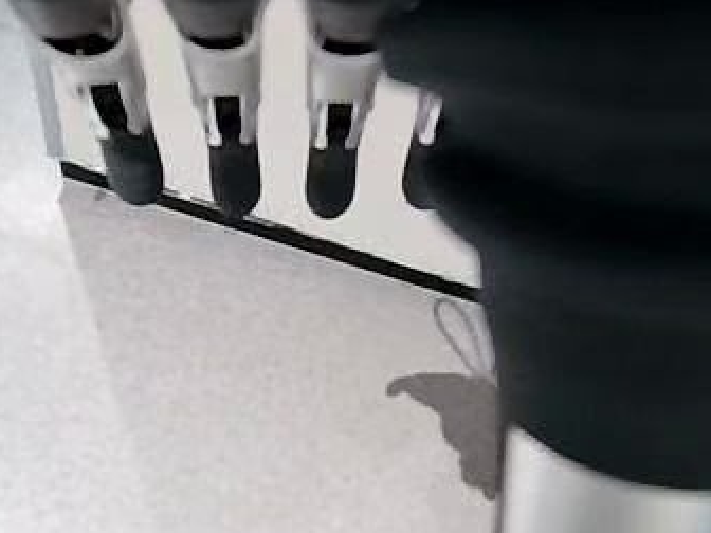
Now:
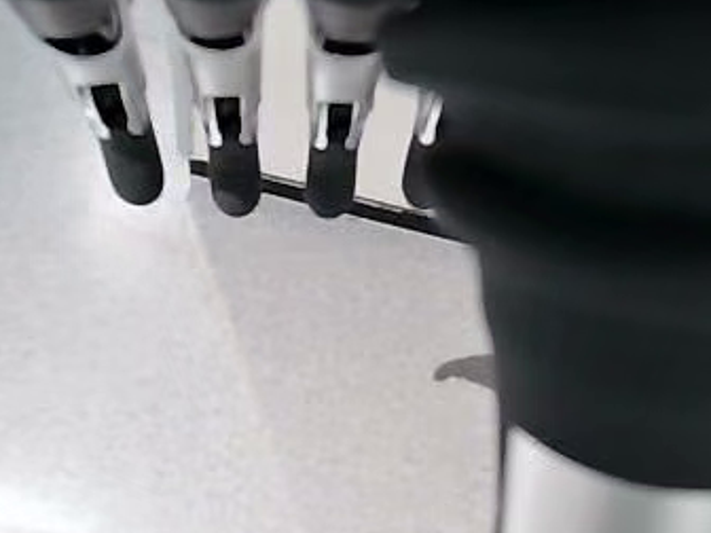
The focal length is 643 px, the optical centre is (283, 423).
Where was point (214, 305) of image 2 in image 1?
[79, 310]
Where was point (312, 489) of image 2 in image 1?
[170, 499]
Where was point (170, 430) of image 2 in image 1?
[23, 436]
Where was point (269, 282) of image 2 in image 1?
[138, 289]
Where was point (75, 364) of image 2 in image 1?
out of view
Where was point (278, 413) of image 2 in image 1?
[140, 421]
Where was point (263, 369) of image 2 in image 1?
[127, 376]
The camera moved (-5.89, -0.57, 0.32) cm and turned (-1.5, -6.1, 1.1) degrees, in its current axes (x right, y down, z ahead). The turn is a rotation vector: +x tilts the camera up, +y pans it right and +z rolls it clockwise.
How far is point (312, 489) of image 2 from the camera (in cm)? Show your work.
Same point in image 1: (170, 499)
Lens distortion: small
Corrected for the turn = (170, 499) rotated by (1.5, 6.1, -1.1) degrees = (241, 483)
Shift in x = 241 − 312 = -71 px
Pixels from centre = 241 − 283 = -42 px
Depth = (focal length × move right − pixels from centre × move ahead) / shift = (643 × (-5.89) − (-42) × 0.32) / (-71) = (-3787.27 − (-13.44)) / (-71) = -3773.83 / (-71) = 53.2 cm
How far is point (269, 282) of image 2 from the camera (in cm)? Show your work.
Same point in image 1: (138, 289)
Lens distortion: small
Corrected for the turn = (138, 289) rotated by (1.5, 6.1, -1.1) degrees = (205, 276)
Shift in x = 205 − 269 = -64 px
Pixels from centre = 205 − 283 = -78 px
Depth = (focal length × move right − pixels from centre × move ahead) / shift = (643 × (-5.89) − (-78) × 0.32) / (-64) = (-3787.27 − (-24.96)) / (-64) = -3762.31 / (-64) = 58.8 cm
